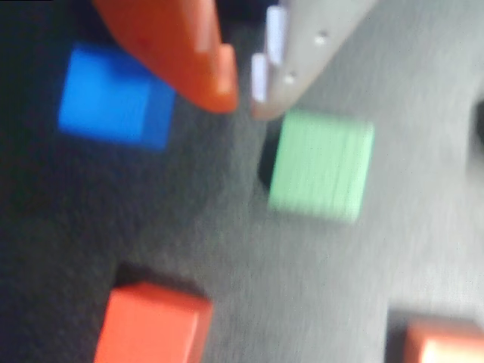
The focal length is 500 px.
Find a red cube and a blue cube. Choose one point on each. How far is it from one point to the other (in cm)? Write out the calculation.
Red cube: at (152, 327), depth ≈ 16.6 cm
Blue cube: at (114, 94), depth ≈ 17.3 cm
Gap in the image plane ≈ 8.2 cm
Depth gap = 17.3 − 16.6 = 0.7 cm
Total distance = √(gap in the image plane² + depth gap²) = √(8.2² + 0.7²) = 8.2 cm
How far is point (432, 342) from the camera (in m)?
0.162
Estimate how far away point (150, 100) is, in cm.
17.7
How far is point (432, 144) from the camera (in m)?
0.188
